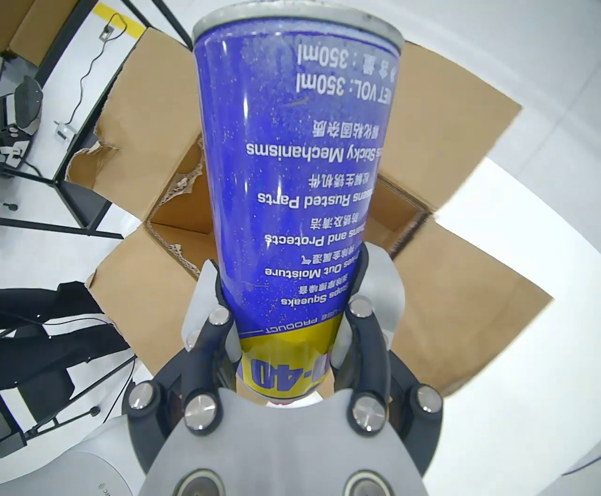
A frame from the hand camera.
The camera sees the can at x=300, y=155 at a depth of 0.06m.
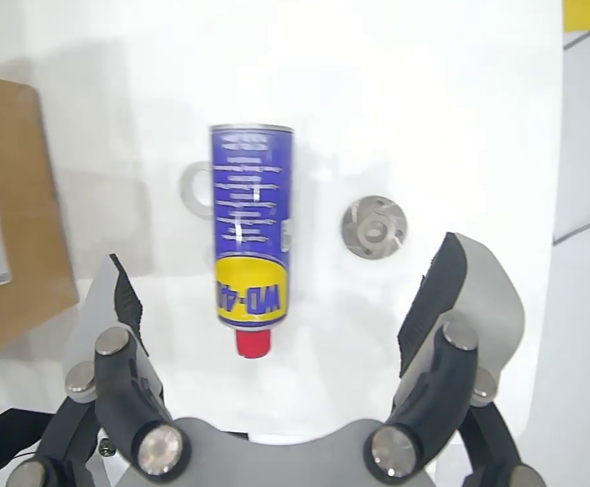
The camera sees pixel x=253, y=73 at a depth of 0.26m.
